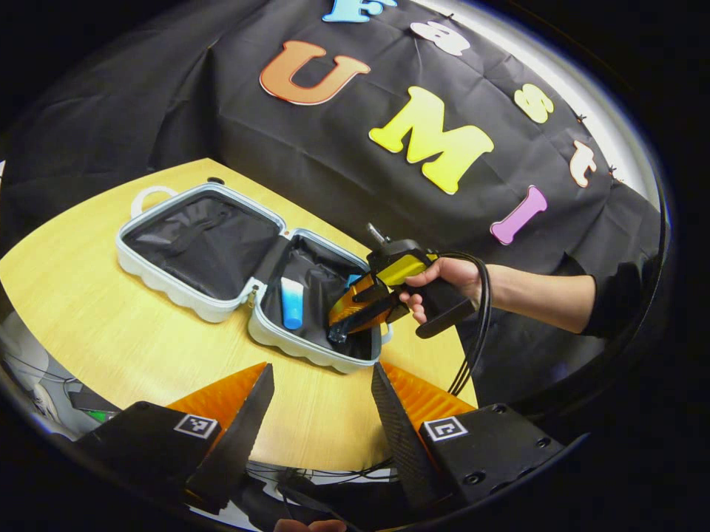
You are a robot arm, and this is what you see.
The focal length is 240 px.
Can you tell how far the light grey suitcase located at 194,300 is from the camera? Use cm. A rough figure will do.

About 24 cm

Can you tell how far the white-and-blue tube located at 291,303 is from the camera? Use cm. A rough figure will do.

About 36 cm

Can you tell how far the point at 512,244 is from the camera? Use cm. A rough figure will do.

About 78 cm

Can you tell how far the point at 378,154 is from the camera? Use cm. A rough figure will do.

About 63 cm

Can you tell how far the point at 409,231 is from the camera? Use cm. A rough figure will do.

About 79 cm

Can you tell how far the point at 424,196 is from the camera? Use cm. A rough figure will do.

About 71 cm

